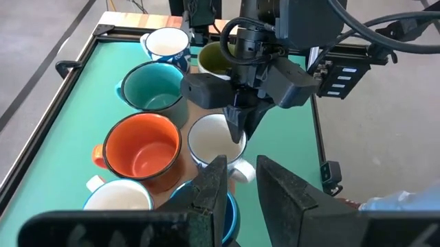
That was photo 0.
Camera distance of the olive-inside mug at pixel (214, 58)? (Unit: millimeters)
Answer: The z-distance from the camera to the olive-inside mug at pixel (214, 58) is 481mm.
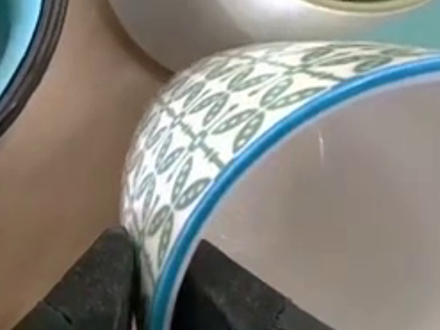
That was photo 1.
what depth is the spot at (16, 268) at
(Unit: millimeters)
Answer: Along the camera's viewing axis, the spot at (16, 268) is 197mm out.
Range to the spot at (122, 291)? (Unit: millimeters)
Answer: The spot at (122, 291) lies at roughly 77mm from the camera.
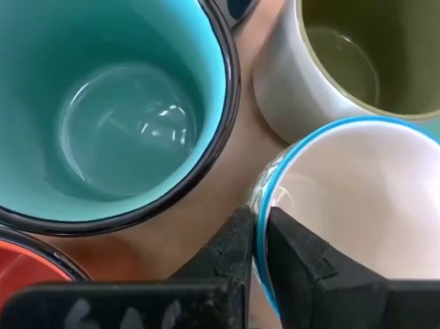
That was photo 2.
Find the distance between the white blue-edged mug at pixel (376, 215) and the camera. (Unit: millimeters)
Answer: Relative to the camera, the white blue-edged mug at pixel (376, 215) sits at a depth of 139mm.
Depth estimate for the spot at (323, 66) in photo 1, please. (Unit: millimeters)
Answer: The distance between the lens and the spot at (323, 66) in photo 1 is 94mm.
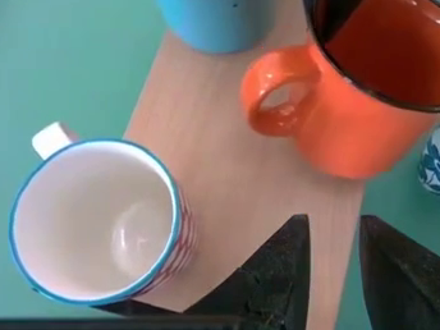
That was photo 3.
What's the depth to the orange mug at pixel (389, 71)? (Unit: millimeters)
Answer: The range from the camera to the orange mug at pixel (389, 71) is 257mm.
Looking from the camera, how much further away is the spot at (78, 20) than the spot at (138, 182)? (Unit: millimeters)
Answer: The spot at (78, 20) sits deeper in the scene than the spot at (138, 182), by 290mm.
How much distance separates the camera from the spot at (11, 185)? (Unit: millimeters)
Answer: The spot at (11, 185) lies at roughly 507mm from the camera.
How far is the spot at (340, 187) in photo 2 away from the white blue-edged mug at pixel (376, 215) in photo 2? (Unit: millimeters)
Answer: The 3D distance between the spot at (340, 187) in photo 2 and the white blue-edged mug at pixel (376, 215) in photo 2 comes to 21mm.
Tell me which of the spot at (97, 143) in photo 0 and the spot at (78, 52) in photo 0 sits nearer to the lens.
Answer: Between the spot at (97, 143) in photo 0 and the spot at (78, 52) in photo 0, the one that comes first in depth is the spot at (97, 143) in photo 0.
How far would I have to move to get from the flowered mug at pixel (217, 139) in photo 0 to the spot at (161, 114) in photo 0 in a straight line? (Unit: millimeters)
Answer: Measured point to point, the flowered mug at pixel (217, 139) in photo 0 and the spot at (161, 114) in photo 0 are 95mm apart.
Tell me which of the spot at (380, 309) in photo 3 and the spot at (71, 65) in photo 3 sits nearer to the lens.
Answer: Checking the spot at (380, 309) in photo 3 against the spot at (71, 65) in photo 3, the one with less depth is the spot at (380, 309) in photo 3.
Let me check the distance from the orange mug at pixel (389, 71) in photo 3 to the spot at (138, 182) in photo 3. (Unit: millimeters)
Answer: From the orange mug at pixel (389, 71) in photo 3 to the spot at (138, 182) in photo 3 it is 175mm.
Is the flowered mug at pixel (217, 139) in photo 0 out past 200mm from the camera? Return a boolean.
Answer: true
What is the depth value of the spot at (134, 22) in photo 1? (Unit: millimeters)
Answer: The depth of the spot at (134, 22) in photo 1 is 208mm.
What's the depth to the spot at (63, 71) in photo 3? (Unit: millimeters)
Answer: Along the camera's viewing axis, the spot at (63, 71) in photo 3 is 539mm out.
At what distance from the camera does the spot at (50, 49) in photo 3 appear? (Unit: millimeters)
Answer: The spot at (50, 49) in photo 3 has a depth from the camera of 550mm.
